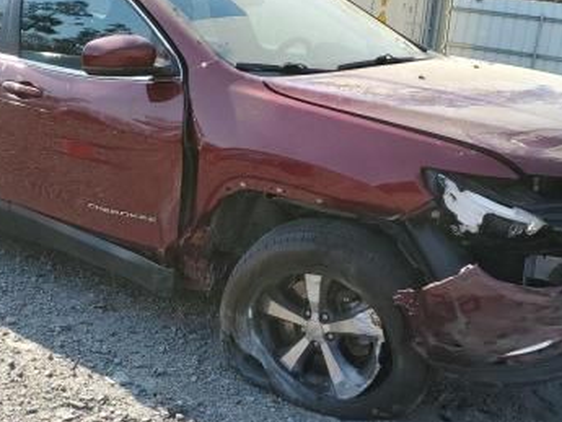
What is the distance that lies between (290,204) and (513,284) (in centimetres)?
93

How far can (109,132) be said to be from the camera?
3.71 m

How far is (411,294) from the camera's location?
294 cm

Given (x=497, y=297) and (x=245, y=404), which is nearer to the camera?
(x=497, y=297)

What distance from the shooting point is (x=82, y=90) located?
3.81 metres

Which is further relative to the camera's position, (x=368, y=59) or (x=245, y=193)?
(x=368, y=59)

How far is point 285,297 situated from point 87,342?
1.02 metres

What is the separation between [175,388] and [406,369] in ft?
3.16

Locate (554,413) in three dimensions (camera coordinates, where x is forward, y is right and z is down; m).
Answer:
(3.58, 1.09, 0.81)

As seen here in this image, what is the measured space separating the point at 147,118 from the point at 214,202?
0.47m

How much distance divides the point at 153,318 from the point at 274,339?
887 mm

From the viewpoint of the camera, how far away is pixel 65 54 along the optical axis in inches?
157

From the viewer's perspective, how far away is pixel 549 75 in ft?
14.0

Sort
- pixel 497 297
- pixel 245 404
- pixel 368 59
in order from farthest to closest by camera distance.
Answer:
pixel 368 59 > pixel 245 404 > pixel 497 297

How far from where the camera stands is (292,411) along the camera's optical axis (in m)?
3.37

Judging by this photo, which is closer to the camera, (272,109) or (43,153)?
(272,109)

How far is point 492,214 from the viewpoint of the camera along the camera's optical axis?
2858mm

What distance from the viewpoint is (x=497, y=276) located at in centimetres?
294

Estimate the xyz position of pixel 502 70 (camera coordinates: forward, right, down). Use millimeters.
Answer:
(4112, 1037, -657)

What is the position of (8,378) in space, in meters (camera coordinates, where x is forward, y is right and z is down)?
(3.50, -1.08, 0.66)

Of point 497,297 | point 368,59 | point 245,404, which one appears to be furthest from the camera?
point 368,59

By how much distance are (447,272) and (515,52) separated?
15969 millimetres

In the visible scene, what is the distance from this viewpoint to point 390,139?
299 centimetres
